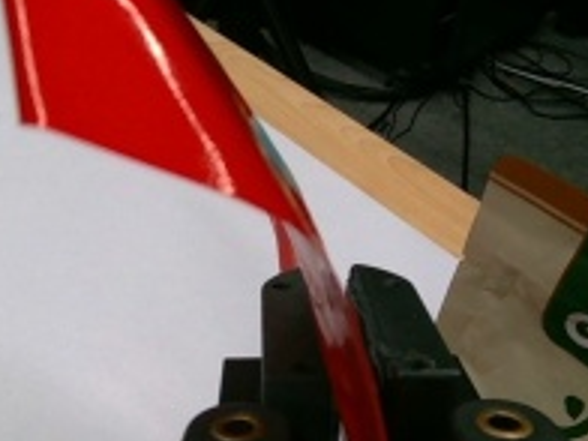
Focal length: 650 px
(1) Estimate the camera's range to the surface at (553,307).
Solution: Approximately 17.9 centimeters.
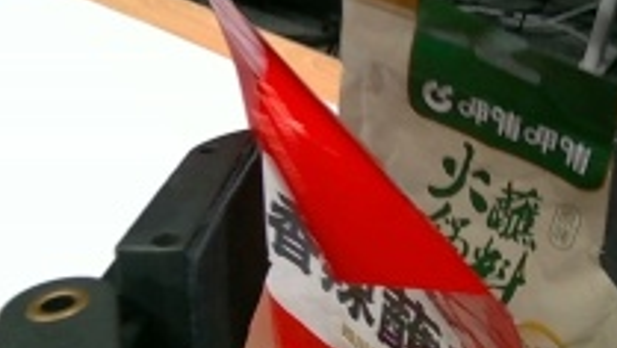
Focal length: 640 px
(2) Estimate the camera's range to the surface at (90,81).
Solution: Approximately 47.6 centimeters.
